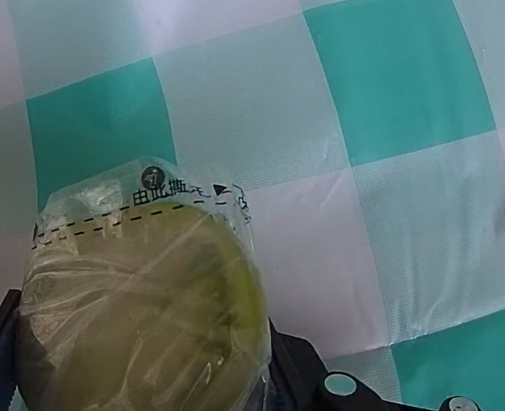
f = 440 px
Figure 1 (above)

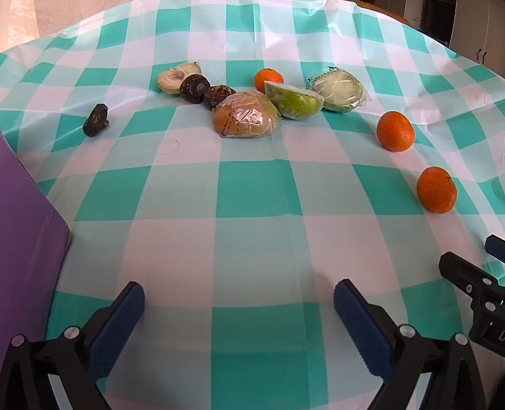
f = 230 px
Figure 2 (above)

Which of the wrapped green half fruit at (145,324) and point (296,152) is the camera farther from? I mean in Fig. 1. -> Farther: point (296,152)
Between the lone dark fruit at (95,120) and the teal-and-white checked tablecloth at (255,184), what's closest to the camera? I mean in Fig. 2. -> The teal-and-white checked tablecloth, by the look of it.
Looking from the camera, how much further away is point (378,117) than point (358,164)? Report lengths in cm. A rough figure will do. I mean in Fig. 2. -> By about 7 cm.
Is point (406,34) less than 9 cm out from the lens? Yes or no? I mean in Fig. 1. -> no
